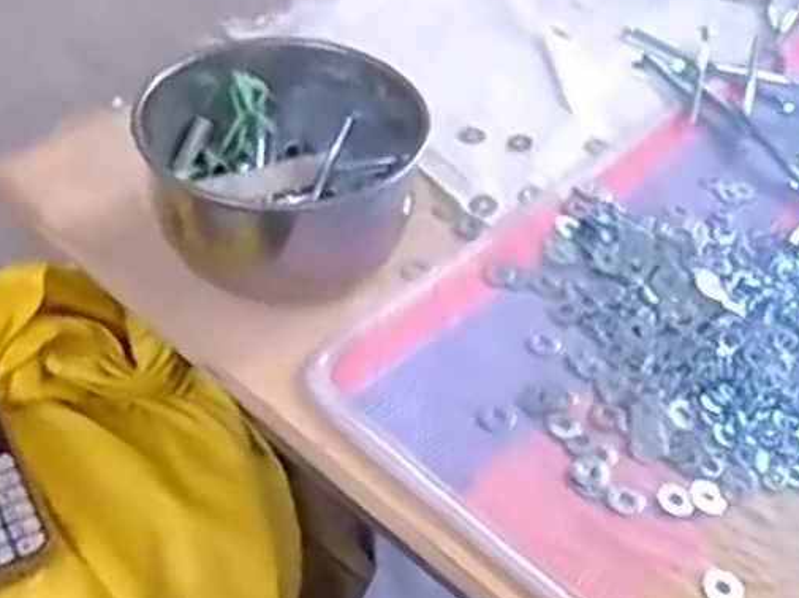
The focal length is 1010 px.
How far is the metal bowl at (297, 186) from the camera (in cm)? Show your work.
Opposite edges: (130, 130), (429, 130)
True size: about 18.3 cm
Size in the image = 429 - 130 = 299 px
Depth = focal length * true size / size in the image = 1010 * 18.3 / 299 = 61.8 cm
